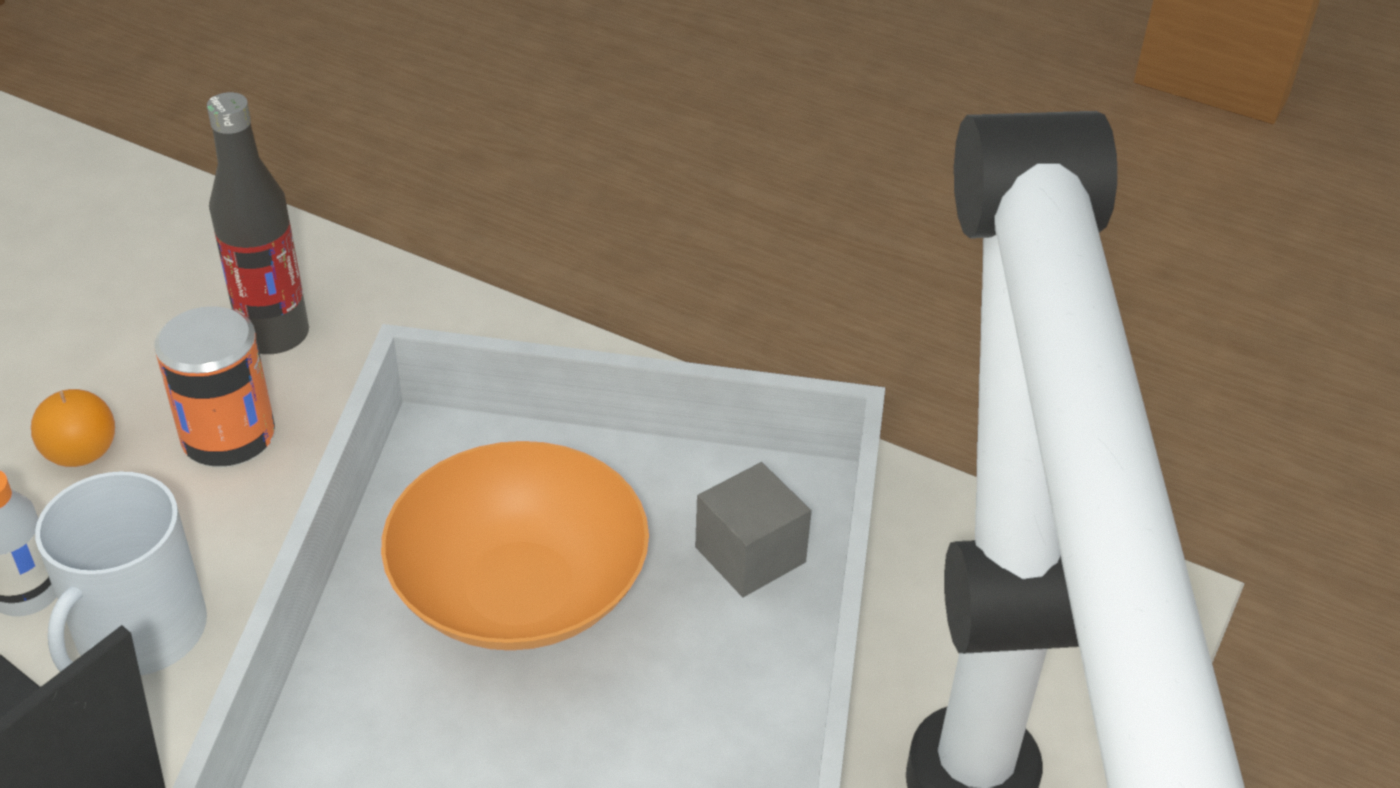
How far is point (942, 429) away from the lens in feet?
7.812

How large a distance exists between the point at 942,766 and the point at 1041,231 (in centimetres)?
40.5

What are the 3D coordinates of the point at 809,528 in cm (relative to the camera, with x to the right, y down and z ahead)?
(8.0, 9.9, 121.1)

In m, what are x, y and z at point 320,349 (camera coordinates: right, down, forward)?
(-0.321, -0.038, 1.400)

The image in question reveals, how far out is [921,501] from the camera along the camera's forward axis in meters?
1.291

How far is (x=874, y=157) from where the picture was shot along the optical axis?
9.379 ft

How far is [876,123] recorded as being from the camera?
2.933 m

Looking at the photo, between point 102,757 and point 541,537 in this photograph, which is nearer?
point 102,757

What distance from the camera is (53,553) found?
1.128 meters

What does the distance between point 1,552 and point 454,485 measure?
0.316m

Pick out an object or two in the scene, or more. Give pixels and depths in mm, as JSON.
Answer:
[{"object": "cube", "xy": [752, 528], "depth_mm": 1183}, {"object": "bottle", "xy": [254, 232], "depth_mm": 1305}]

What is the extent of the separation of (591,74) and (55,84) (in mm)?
957

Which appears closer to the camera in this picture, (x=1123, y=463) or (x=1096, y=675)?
(x=1096, y=675)

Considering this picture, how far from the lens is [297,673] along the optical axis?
1154mm

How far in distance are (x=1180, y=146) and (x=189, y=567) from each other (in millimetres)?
2202

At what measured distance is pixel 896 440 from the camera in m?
2.363

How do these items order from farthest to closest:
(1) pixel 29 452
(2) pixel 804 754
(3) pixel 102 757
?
(1) pixel 29 452 > (2) pixel 804 754 > (3) pixel 102 757

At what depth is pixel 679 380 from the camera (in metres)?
1.286
